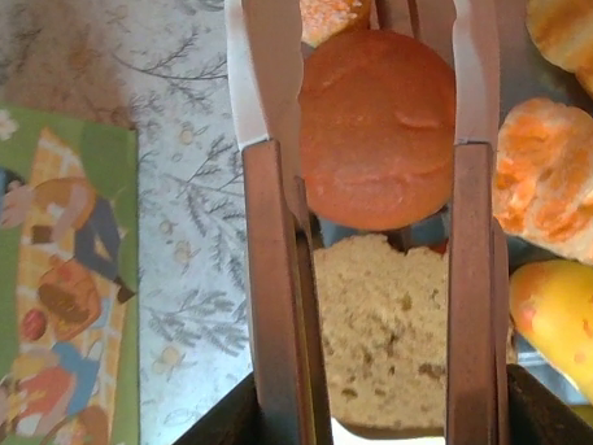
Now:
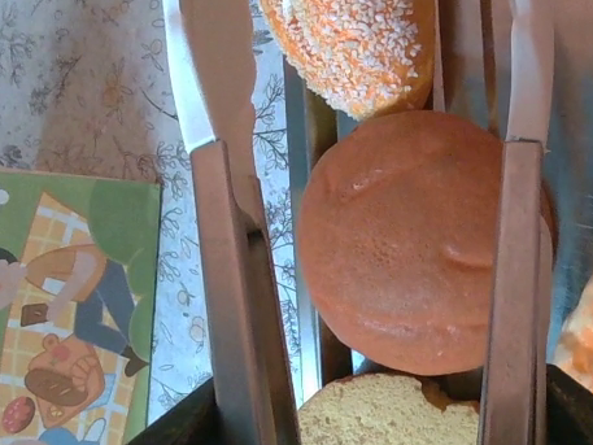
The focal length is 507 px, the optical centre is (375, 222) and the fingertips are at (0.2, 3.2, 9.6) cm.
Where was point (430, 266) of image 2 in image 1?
[387, 129]
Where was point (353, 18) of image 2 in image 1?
out of view
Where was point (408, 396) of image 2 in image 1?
[377, 248]
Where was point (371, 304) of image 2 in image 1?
[345, 166]
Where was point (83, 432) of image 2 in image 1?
[87, 350]
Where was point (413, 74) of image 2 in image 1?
[357, 4]
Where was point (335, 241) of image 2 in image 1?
[314, 125]
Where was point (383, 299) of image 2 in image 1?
[354, 160]
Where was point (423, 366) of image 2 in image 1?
[388, 214]
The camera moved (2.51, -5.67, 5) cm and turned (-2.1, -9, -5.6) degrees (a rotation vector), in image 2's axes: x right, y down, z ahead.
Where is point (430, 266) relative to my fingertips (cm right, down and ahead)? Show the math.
In image 1: (387, 129)
Lens distortion: small
Corrected for the turn = (387, 129) rotated by (2.1, 9, 5.6) degrees = (478, 113)
Parallax in y = 113 - 266 = -153 px
Pixels from centre = 113 - 222 = -109 px
Depth = (focal length × move down - pixels from centre × move ahead) / parallax = (507 × (-5.67) - (-109) × 5) / (-153) = (-2874.69 - (-545)) / (-153) = -2329.69 / (-153) = 15.2 cm
Right of the camera = (x - centre x) × depth / focal length = (430 - 375) × 15.2 / 507 = 1.6 cm
Down from the camera = (y - centre y) × depth / focal length = (266 - 222) × 15.2 / 507 = 1.3 cm
Offset = (right, down, depth) - fingertips = (1.6, 1.3, 15.2) - (0.2, 3.2, 9.6) = (1.4, -1.9, 5.6) cm
Is that point where the fingertips would close? no
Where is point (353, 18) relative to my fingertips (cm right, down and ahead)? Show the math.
In image 1: out of view, so can't triangulate
Depth by eye ≈ 16.7 cm
Right of the camera = (x - centre x) × depth / focal length = (353 - 375) × 16.7 / 507 = -0.7 cm
Down from the camera = (y - centre y) × depth / focal length = (18 - 222) × 16.7 / 507 = -6.7 cm
Offset = (right, down, depth) - fingertips = (-0.7, -6.7, 16.7) - (0.2, 3.2, 9.6) = (-0.9, -9.9, 7.1) cm
Is that point where the fingertips would close? no
